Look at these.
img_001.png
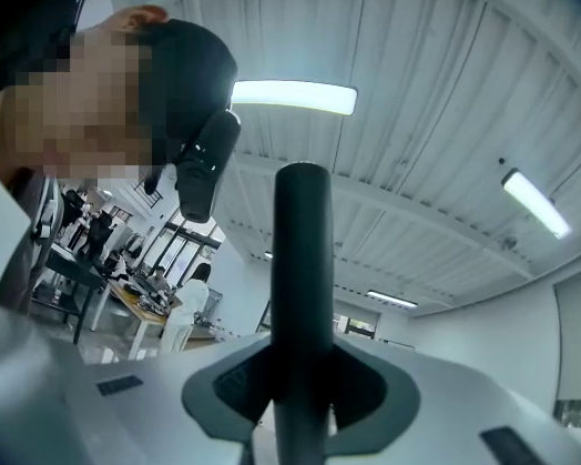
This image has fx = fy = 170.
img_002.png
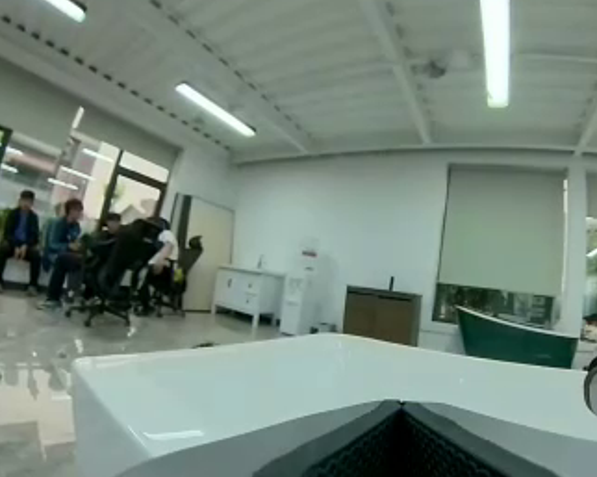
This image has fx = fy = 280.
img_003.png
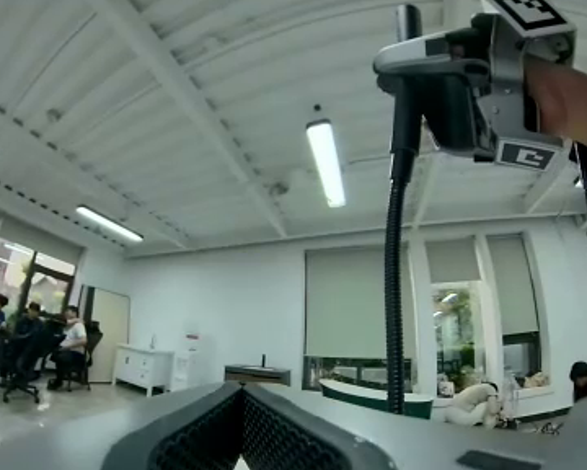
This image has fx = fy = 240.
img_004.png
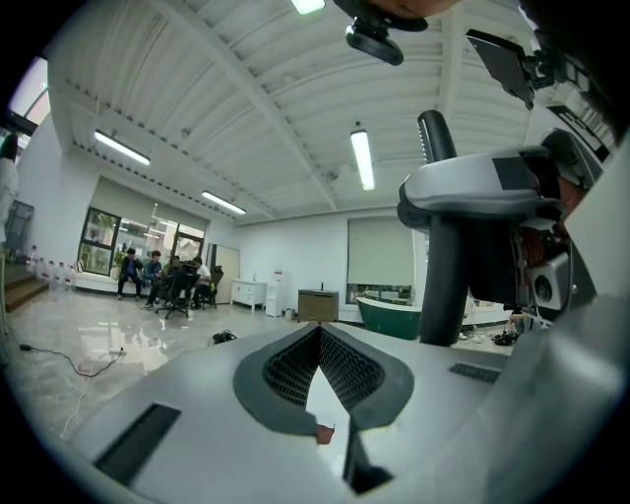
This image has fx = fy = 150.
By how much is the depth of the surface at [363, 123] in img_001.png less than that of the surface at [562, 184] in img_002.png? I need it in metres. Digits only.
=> 1.16
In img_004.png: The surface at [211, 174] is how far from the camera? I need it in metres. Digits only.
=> 2.40
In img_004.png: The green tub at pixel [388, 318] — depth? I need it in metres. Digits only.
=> 2.23
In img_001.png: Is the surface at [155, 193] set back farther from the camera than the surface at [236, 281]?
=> yep
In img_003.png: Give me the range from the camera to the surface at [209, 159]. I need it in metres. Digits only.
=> 2.50
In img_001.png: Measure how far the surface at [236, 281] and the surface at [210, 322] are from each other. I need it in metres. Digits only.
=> 1.47
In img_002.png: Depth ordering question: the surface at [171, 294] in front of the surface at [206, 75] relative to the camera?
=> nope
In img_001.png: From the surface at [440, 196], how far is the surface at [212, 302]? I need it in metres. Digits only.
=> 5.68
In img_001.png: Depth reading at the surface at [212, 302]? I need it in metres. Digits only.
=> 4.62
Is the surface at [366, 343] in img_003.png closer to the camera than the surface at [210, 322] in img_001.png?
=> yep
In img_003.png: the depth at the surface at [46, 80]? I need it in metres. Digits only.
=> 1.28
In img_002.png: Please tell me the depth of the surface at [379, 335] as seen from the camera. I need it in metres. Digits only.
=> 2.72
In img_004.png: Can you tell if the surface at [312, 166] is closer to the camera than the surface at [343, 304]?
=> yep
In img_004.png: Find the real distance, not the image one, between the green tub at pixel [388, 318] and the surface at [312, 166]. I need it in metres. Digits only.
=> 2.81
